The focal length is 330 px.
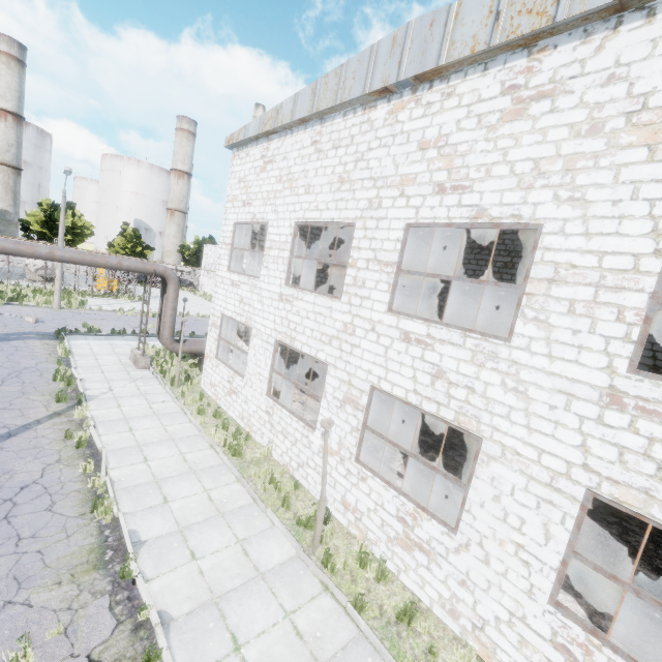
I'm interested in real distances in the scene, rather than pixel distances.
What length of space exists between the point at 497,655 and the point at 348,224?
9655mm

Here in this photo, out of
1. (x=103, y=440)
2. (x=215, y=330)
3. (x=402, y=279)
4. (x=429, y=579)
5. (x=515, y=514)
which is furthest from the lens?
(x=402, y=279)

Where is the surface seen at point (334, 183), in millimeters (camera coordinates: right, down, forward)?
(105, -4255, 9555)

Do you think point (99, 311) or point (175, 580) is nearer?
point (175, 580)

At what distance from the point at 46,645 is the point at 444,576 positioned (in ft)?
22.6

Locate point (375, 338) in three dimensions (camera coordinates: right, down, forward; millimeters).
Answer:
(1119, 193, 8234)

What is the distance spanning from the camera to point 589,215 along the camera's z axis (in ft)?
17.0

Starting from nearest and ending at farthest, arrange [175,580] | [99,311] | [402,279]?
[175,580] → [402,279] → [99,311]

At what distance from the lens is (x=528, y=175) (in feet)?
19.2

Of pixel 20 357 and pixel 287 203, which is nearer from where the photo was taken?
pixel 287 203

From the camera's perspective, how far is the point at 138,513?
25.7 ft

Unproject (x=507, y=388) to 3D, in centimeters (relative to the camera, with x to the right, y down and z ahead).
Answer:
(318, 104, 598)

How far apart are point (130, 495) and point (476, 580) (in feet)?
26.7

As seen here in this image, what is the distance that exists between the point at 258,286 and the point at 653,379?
10960 millimetres

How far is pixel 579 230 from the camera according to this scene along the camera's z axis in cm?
527

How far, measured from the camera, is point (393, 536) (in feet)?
25.1

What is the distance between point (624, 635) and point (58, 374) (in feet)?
62.8

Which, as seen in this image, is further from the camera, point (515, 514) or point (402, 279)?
point (402, 279)

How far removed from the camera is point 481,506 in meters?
6.23

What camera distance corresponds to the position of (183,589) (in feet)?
20.7

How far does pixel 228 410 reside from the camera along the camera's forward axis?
13.9 m

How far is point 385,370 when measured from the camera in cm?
799

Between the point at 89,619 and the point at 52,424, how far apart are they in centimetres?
746
